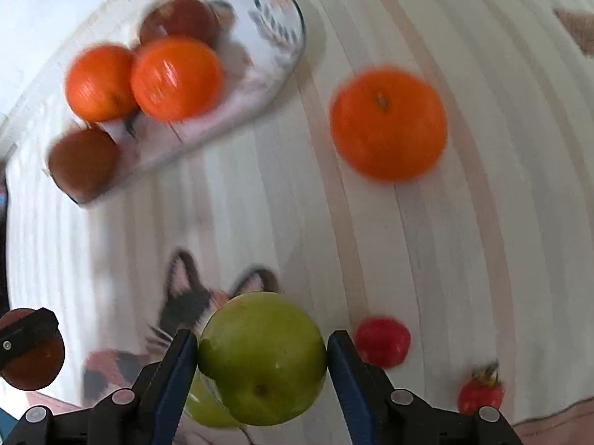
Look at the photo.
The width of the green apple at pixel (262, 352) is 1.7 in.
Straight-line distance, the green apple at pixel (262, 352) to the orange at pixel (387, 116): 4.4 in.
